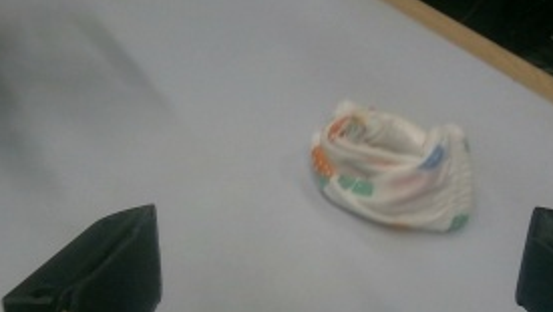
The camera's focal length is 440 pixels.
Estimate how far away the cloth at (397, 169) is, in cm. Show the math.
Actual size: about 10.2 cm
Edges: (312, 150), (471, 186)
Size in pixels = sqrt((471 - 312)^2 + (186 - 150)^2) = 163 px
Distance = focal length * actual size / size in pixels = 440 * 10.2 / 163 = 27.5 cm
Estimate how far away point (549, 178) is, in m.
0.334
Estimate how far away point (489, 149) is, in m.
0.348
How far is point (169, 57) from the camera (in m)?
0.376
